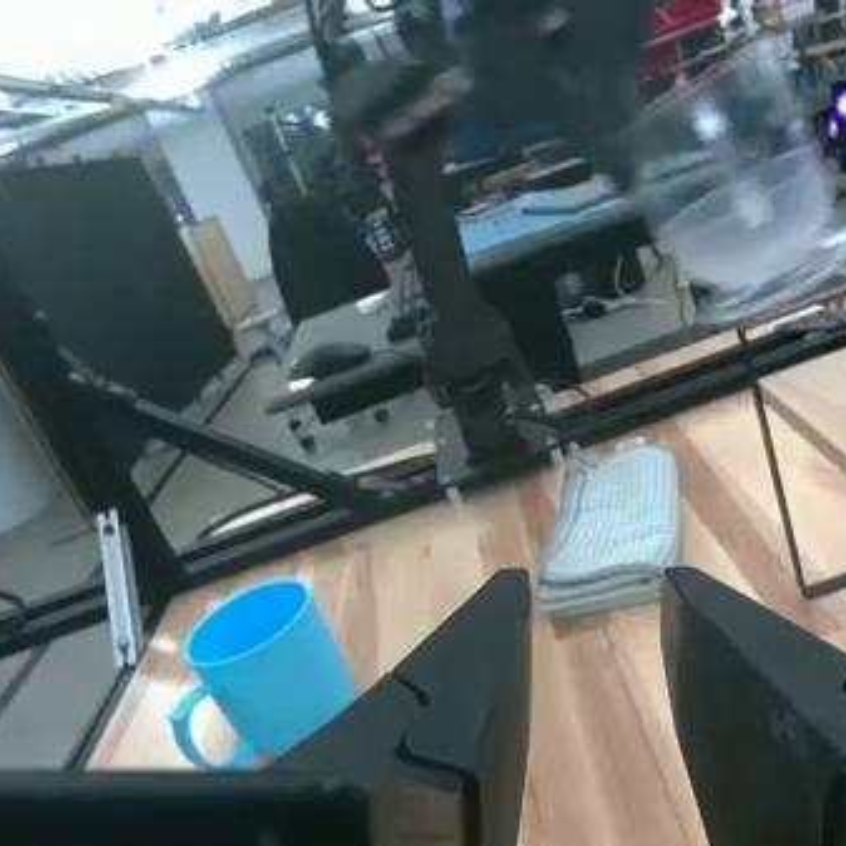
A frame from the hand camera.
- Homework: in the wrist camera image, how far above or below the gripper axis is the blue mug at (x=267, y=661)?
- In the wrist camera image, the vertical offset of the blue mug at (x=267, y=661) from the gripper's pointing line is 0.232 metres down.
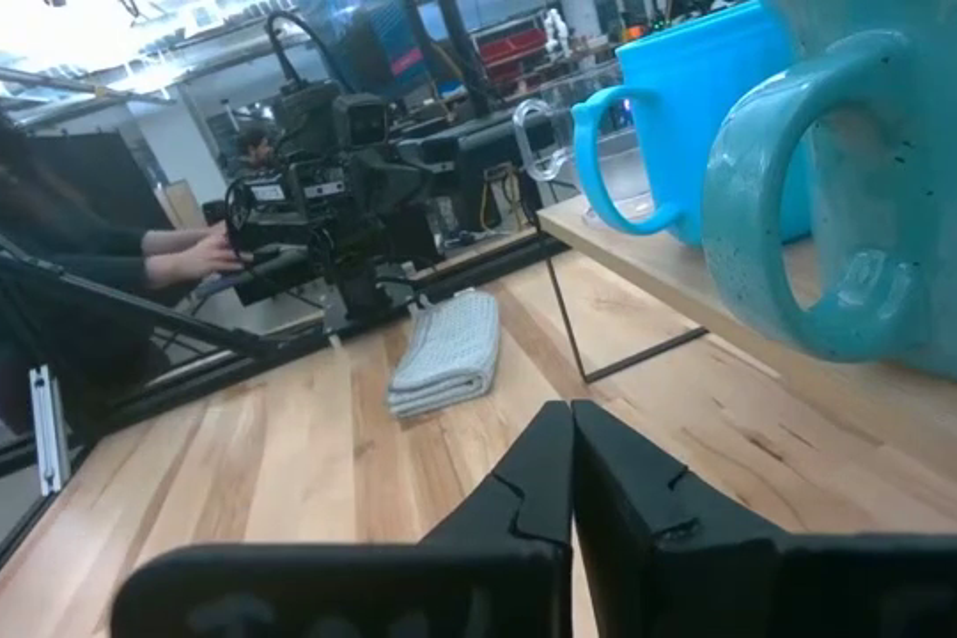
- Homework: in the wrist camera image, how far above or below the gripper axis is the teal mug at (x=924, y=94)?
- In the wrist camera image, the vertical offset of the teal mug at (x=924, y=94) from the gripper's pointing line is 0.058 metres up.
